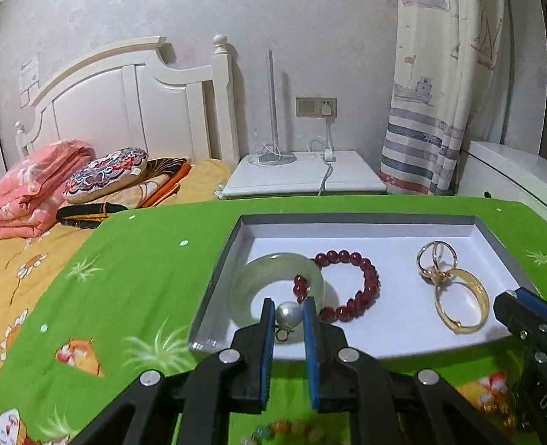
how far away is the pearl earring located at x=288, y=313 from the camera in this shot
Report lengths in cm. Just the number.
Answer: 12.4
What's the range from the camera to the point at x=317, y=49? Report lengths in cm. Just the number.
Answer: 90.1
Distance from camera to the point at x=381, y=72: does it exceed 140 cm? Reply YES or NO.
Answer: NO
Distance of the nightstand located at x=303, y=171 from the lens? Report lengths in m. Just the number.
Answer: 0.896
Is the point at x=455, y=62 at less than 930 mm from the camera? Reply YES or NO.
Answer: YES
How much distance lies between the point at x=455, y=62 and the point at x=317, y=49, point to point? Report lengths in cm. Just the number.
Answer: 57.7
